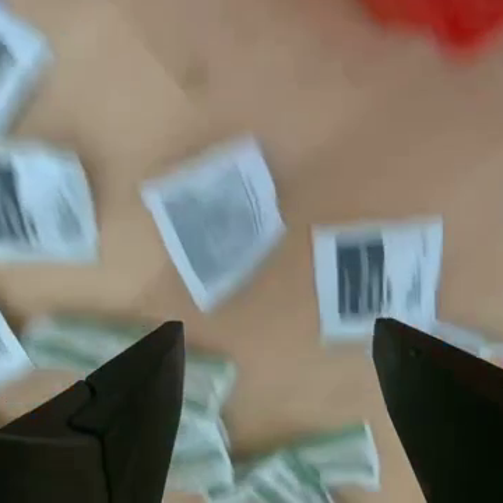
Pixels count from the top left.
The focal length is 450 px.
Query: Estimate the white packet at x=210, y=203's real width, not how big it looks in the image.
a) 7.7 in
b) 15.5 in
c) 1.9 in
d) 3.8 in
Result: c) 1.9 in
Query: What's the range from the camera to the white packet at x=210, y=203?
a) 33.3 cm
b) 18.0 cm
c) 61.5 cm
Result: b) 18.0 cm
